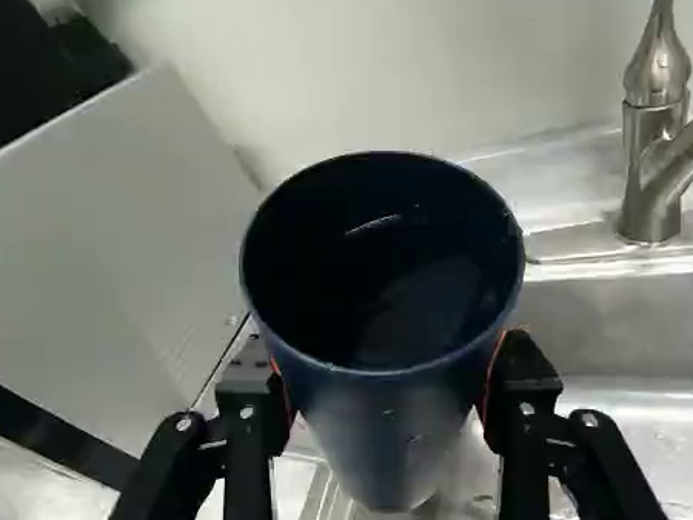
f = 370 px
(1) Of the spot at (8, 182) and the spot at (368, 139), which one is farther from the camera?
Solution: The spot at (368, 139)
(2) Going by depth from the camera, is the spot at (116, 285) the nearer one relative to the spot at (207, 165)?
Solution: Yes
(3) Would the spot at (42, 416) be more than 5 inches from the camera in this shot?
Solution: Yes
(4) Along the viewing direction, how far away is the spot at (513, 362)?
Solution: 4.8 inches
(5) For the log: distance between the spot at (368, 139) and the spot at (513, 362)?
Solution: 17.0 inches
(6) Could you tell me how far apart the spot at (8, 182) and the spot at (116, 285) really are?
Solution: 4.6 inches
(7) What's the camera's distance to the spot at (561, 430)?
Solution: 4.5 inches
